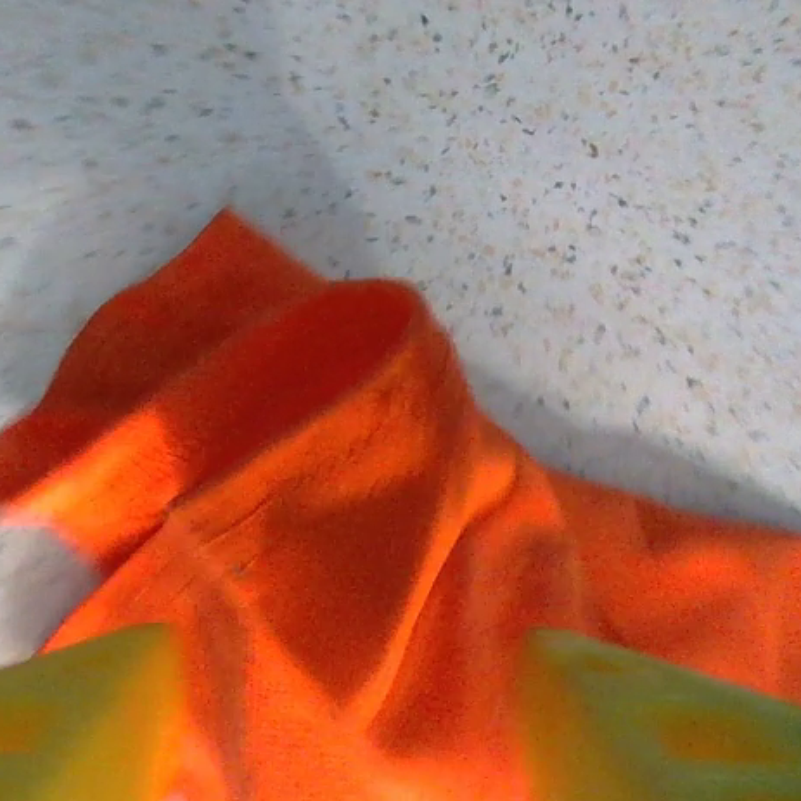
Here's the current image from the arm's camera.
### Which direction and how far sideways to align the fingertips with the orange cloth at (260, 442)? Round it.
Left: 2 cm.

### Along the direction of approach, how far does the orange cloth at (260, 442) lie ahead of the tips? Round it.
8 cm.

